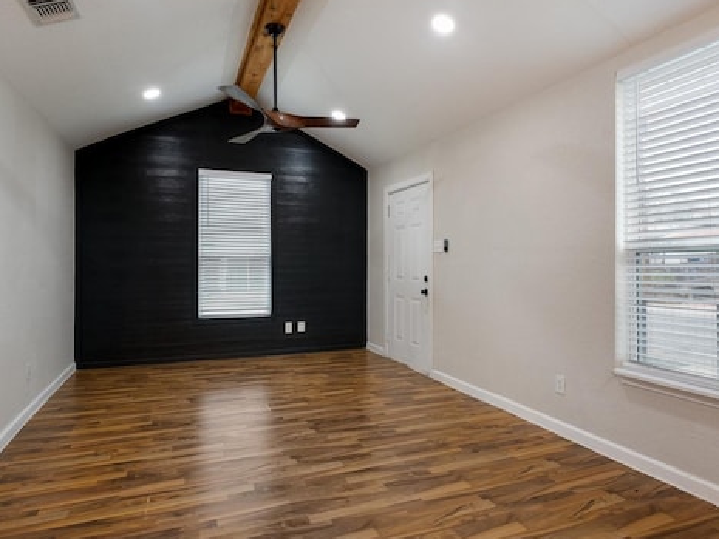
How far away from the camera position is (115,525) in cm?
209

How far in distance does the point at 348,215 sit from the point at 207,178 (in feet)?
6.03

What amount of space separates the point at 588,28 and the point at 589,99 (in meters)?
0.46

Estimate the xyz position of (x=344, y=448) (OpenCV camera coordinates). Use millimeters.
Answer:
(-102, 1141, 3010)

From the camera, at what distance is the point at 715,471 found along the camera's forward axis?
2424 mm

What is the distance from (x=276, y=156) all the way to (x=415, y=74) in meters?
2.51

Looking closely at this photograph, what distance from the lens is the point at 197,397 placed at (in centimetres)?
407

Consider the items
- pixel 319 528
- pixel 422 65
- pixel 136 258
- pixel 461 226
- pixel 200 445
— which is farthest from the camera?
pixel 136 258

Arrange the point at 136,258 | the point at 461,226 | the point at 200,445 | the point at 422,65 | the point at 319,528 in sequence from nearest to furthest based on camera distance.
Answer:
the point at 319,528 → the point at 200,445 → the point at 422,65 → the point at 461,226 → the point at 136,258

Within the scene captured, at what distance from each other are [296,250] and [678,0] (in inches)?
175

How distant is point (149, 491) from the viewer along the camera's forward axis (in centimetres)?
241

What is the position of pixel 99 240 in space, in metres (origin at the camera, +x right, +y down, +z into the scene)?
(-2.90, -0.33, 5.15)

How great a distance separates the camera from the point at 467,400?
412 cm

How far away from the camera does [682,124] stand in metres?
2.63

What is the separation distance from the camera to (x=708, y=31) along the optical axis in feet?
8.03

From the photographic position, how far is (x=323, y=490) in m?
2.45

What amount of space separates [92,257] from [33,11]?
3213 mm

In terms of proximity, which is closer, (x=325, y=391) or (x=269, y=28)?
(x=269, y=28)

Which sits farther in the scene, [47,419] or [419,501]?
[47,419]

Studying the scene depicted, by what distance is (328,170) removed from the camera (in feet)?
20.0

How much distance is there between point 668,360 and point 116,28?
391 centimetres

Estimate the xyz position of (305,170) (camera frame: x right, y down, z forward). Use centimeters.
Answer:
(-70, -127, 599)

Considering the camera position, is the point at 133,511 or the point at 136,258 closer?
the point at 133,511
